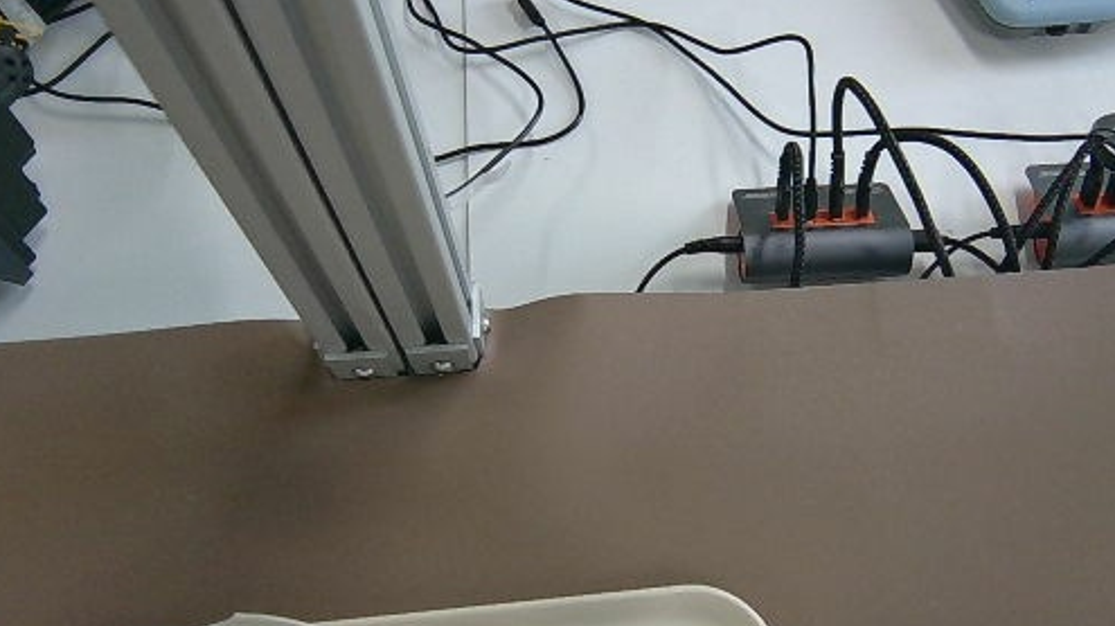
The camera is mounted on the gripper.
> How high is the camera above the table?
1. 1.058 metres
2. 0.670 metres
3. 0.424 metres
3
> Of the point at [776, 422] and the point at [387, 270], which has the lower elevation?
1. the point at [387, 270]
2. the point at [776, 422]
2
